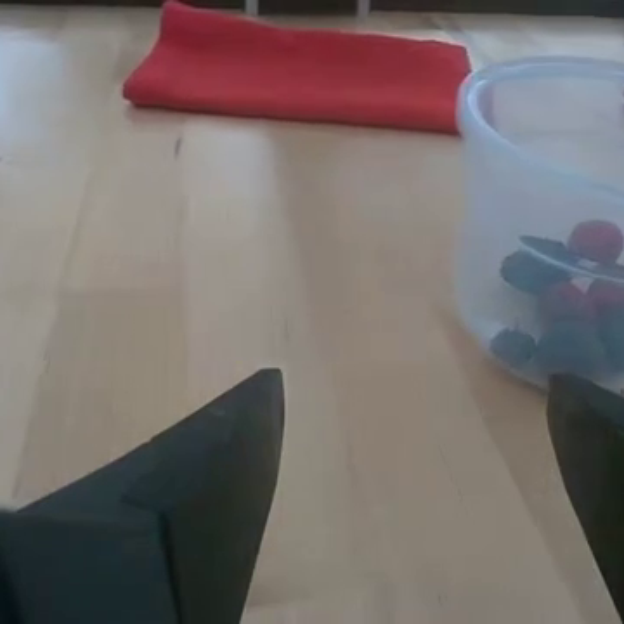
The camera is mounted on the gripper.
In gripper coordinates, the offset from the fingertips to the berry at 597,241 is 2 inches to the right, 1 inch up and 2 inches forward.
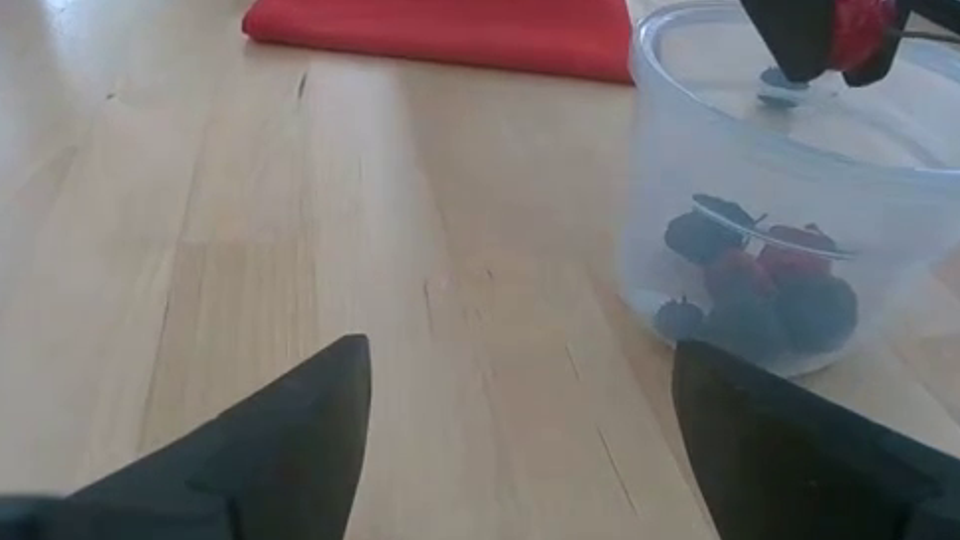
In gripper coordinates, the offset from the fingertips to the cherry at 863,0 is 4 inches to the right, 3 inches up and 3 inches forward.
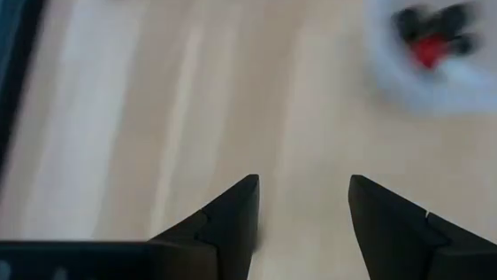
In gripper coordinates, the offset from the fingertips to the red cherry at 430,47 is 4 inches to the right, 2 inches up and 4 inches forward.
